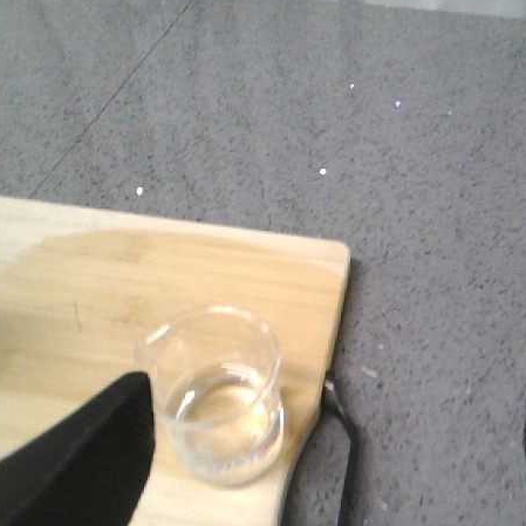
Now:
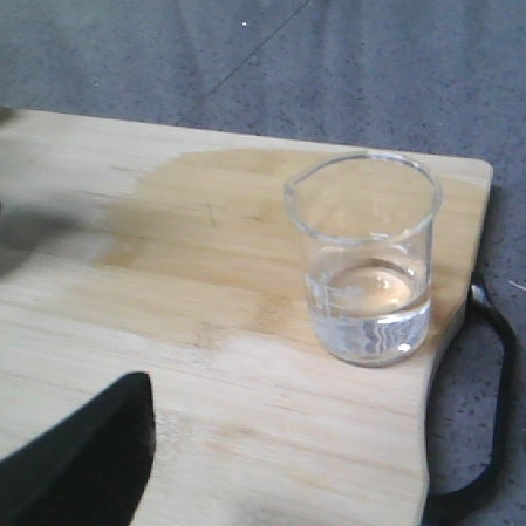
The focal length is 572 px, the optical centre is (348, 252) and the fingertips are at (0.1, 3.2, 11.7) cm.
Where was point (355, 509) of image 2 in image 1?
out of view
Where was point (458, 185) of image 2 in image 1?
[318, 273]
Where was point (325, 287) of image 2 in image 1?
[182, 425]
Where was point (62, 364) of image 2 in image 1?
out of view
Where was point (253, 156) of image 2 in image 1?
[119, 240]
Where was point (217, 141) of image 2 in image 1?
[82, 220]
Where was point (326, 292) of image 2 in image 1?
[183, 431]
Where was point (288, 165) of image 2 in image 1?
[155, 251]
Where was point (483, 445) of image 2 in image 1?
out of view
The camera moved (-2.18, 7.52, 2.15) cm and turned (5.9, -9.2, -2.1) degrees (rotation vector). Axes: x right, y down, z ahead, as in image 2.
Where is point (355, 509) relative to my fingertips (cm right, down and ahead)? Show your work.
Same point in image 1: out of view, so can't triangulate
Depth by eye ≈ 16.3 cm
Right of the camera = (x − centre x) × depth ÷ focal length = (355 − 348) × 16.3 ÷ 572 = 0.2 cm
Down from the camera = (y − centre y) × depth ÷ focal length = (509 − 252) × 16.3 ÷ 572 = 7.3 cm
From the fingertips = (right, down, depth) − fingertips = (0.2, 7.3, 16.3) − (0.1, 3.2, 11.7) = (0.1, 4.1, 4.6) cm
Between the fingers? no
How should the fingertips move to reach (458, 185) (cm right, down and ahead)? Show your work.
Same point in image 1: (318, 273)
Lens distortion: small
Without the rotation = (318, 273) rotated by (-5.9, 9.2, 2.1) degrees = (408, 333)
Disparity in y = 333 − 185 = 148 px
Pixels from centre = 333 − 252 = 81 px
Depth = (focal length × move down − pixels from centre × move ahead) ÷ disparity = (572 × 7.52 − 81 × 2.15) ÷ 148 = (4301.44 − 174.15) ÷ 148 = 4127.29 ÷ 148 = 27.9 cm
Right of the camera = (x − centre x) × depth ÷ focal length = (458 − 348) × 27.9 ÷ 572 = 5.4 cm
Down from the camera = (y − centre y) × depth ÷ focal length = (185 − 252) × 27.9 ÷ 572 = -3.3 cm
From the fingertips = (right, down, depth) − fingertips = (5.4, -3.3, 27.9) − (0.1, 3.2, 11.7) = (5.3, -6.5, 16.2) cm
Between the fingers? no
